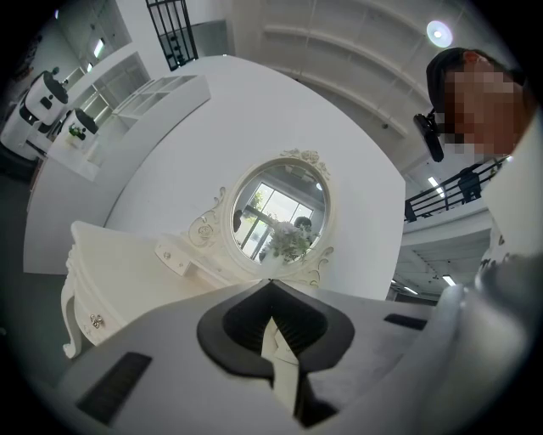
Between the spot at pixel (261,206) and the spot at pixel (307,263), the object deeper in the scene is the spot at pixel (261,206).
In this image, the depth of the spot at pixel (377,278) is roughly 23.1 inches.
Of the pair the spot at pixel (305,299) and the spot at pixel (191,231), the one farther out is the spot at pixel (191,231).
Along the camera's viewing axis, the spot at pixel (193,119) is 32.4 inches out.
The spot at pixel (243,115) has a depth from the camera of 33.0 inches.
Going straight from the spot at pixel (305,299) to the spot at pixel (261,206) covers 23.0 inches.
